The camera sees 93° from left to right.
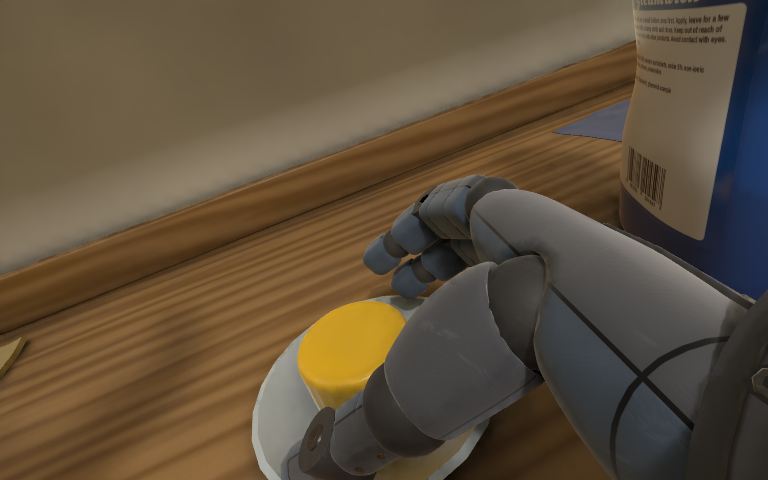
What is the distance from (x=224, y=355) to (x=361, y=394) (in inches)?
6.53

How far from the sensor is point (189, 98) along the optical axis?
1.092ft

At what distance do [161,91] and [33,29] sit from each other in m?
0.088

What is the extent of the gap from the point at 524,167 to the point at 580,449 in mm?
273

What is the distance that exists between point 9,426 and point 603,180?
0.439 m

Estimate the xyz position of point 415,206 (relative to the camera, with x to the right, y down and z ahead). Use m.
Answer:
(0.014, -0.015, 0.160)

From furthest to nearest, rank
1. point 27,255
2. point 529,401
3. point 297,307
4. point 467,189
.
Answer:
point 27,255 > point 297,307 > point 529,401 > point 467,189

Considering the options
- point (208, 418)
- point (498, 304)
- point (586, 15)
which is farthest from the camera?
point (586, 15)

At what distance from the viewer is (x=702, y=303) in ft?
0.163

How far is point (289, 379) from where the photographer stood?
0.594 ft

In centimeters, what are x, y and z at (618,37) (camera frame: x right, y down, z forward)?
(30.8, -26.6, 48.2)

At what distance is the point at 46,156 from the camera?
1.019ft

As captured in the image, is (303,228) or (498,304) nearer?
(498,304)

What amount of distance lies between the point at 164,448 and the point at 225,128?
0.902 ft

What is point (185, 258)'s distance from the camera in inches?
14.56

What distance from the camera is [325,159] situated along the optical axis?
385mm

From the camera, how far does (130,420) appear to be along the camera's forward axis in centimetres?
20.2

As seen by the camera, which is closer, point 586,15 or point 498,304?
point 498,304

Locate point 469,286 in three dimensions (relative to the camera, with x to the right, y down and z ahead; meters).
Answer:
(0.017, 0.009, 0.074)

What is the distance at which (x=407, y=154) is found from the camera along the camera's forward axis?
16.44 inches

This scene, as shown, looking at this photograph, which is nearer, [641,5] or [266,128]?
[641,5]

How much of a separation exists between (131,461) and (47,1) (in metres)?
0.331

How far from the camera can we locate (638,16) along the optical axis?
171mm
